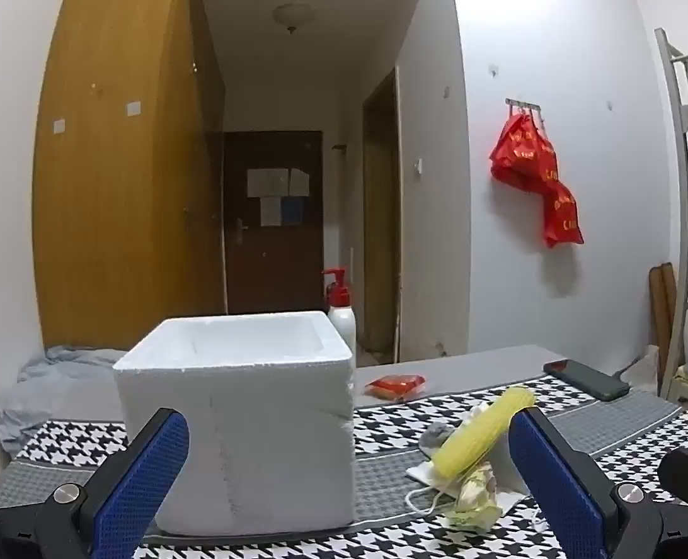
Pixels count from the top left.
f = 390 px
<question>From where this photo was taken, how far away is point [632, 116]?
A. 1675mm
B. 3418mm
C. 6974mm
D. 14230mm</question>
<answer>A.</answer>
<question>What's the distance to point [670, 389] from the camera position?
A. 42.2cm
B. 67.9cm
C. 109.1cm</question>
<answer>C.</answer>
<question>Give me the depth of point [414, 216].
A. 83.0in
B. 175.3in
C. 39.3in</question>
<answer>A.</answer>
